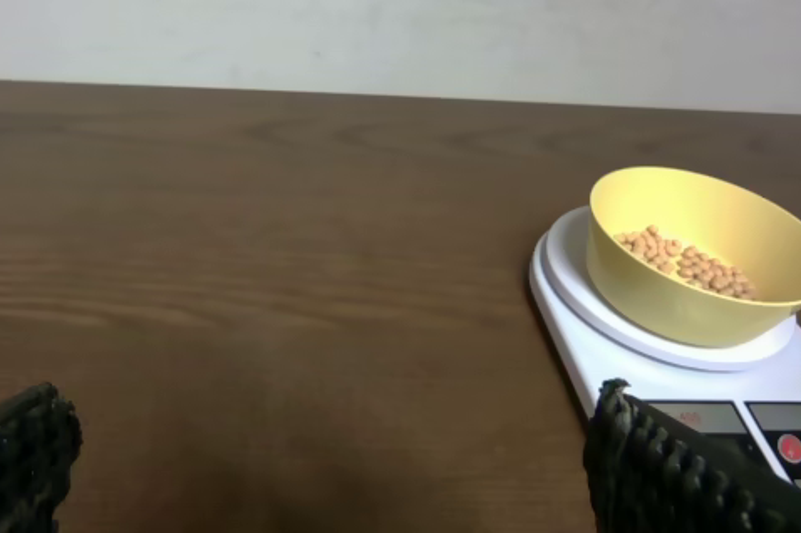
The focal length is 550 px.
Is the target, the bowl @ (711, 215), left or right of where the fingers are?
Confirmed: right.
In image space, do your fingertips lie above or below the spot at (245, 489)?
The fingertips appear above the spot at (245, 489) in the 2D image.
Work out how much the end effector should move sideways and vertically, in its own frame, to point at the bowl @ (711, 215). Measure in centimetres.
To line the gripper up with the bowl @ (711, 215) in its own frame, it should move 23.0 centimetres right and 6.5 centimetres down.
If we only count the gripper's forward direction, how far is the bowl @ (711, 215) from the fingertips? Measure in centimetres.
23.3 centimetres forward.
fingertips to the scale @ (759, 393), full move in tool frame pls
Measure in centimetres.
It's 22.0 centimetres right, 12.6 centimetres down and 14.5 centimetres forward.
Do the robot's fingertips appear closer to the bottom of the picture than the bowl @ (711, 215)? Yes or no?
Yes.
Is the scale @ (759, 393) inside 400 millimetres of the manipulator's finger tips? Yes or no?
Yes.
